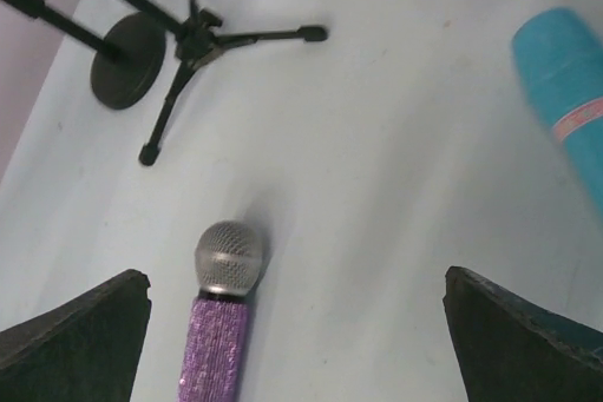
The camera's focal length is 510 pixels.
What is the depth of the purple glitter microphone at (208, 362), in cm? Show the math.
Physical span ≈ 3.9 cm
Edges: (184, 359), (239, 366)
Span in pixels = √((239 − 184)² + (366 − 359)²) = 55 px
Distance = focal length × physical span / span in pixels = 510 × 3.9 / 55 = 36.2 cm
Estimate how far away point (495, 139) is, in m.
0.314
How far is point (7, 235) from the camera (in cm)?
62.1
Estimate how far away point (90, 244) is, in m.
0.522
